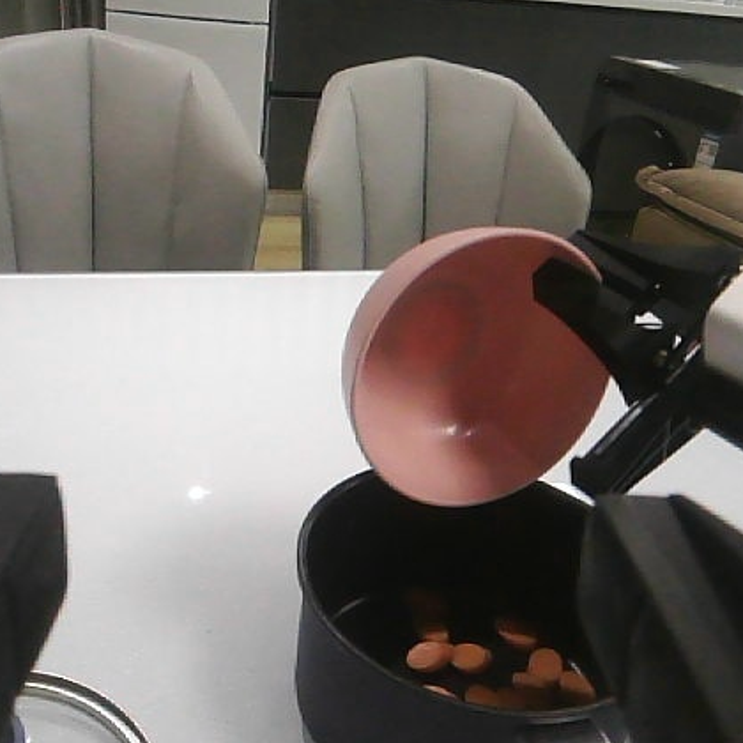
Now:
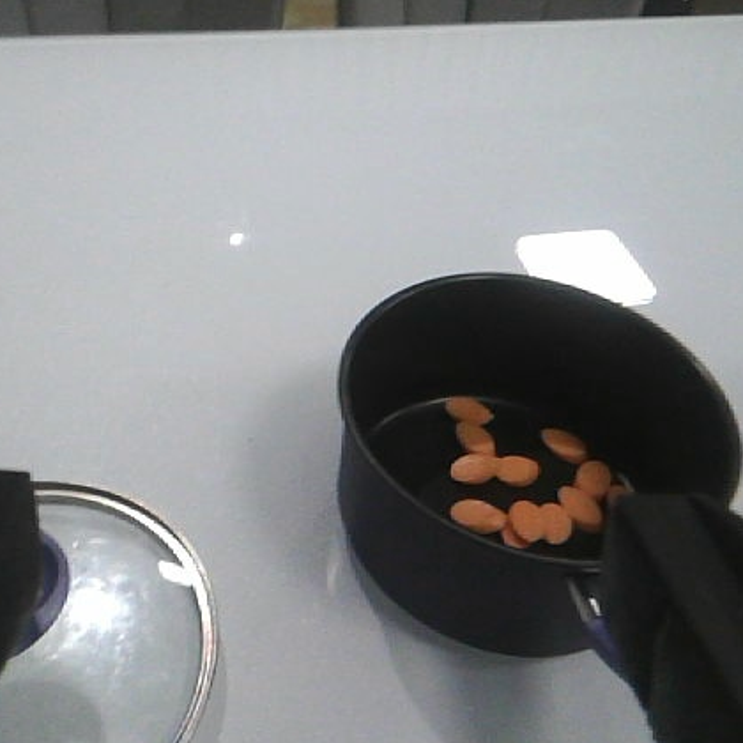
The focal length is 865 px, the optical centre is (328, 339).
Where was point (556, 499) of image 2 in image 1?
[510, 684]
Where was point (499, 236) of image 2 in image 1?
hidden
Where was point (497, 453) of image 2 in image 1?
[452, 641]
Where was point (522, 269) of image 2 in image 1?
hidden
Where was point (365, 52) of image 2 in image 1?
[326, 288]
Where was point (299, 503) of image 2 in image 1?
[258, 694]
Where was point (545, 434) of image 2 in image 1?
[498, 622]
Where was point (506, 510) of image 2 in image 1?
[462, 694]
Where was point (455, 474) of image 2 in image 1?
[411, 662]
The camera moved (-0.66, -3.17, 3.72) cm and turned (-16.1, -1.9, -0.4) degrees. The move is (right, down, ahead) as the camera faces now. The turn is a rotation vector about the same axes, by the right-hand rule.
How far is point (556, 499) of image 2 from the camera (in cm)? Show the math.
Match in image 1: (510, 684)
Lens distortion: small
With the camera's turn undone = (510, 684) rotated by (16.1, 1.9, 0.4) degrees = (526, 427)
Parallax in y = 427 - 499 = -72 px
Pixels from centre = 427 - 339 = 88 px
Depth = (focal length * move down - pixels from centre * move ahead) / parallax = (865 * (-3.17) - 88 * 3.72) / (-72) = (-2742.05 - 327.36) / (-72) = -3069.41 / (-72) = 42.6 cm
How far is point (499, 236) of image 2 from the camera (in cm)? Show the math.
Match in image 1: hidden, so can't triangulate
Depth: about 61.4 cm
